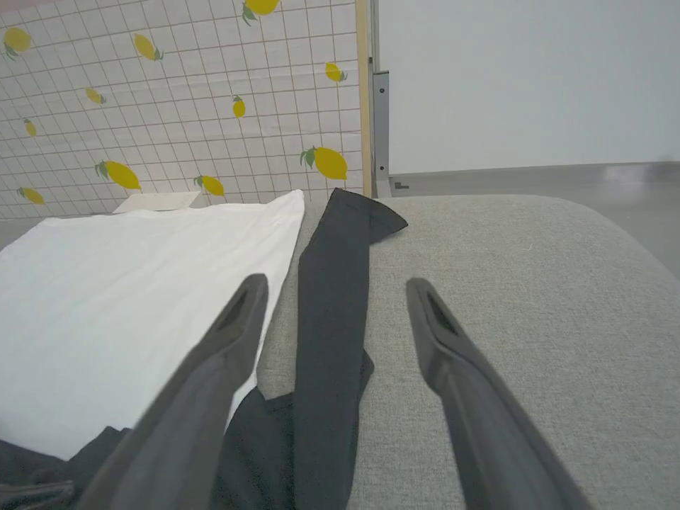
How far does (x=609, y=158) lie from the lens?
96.7cm

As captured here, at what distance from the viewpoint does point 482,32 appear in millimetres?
802

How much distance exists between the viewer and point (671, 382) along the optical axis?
22.2 centimetres

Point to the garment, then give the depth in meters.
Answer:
(105,312), 0.284 meters

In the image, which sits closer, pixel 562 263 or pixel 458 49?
pixel 562 263

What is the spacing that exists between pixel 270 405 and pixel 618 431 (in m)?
0.202

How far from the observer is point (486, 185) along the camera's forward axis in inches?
40.88

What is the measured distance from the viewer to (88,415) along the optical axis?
0.215m

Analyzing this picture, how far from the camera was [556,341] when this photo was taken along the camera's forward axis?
24.9 cm

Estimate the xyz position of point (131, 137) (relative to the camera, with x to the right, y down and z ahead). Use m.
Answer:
(-0.522, -0.294, 0.844)

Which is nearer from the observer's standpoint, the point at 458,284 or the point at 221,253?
the point at 458,284

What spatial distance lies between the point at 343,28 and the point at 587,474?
0.750m

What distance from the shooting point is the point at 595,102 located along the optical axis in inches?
34.67

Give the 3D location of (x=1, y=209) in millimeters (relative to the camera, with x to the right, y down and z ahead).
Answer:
(-1056, -143, 1011)

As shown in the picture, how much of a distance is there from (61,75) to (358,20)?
685mm

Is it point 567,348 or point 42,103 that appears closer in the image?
point 567,348

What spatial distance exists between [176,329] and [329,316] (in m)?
0.119

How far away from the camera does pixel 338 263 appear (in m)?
0.312
